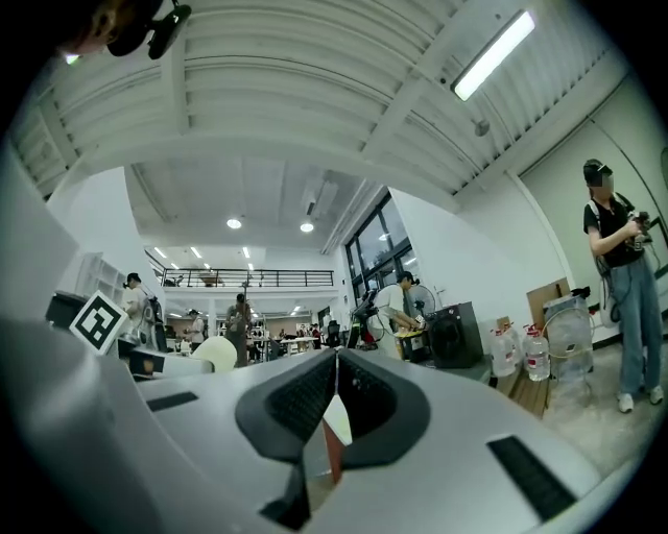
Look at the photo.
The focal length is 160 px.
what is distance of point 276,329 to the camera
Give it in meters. 6.137 meters
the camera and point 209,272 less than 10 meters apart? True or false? true
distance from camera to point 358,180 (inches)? 184.7 inches
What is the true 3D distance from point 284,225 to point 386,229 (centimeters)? 409.5 centimeters
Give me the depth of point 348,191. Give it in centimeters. 509.9 centimeters
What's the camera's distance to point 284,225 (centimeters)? 622.8 centimeters
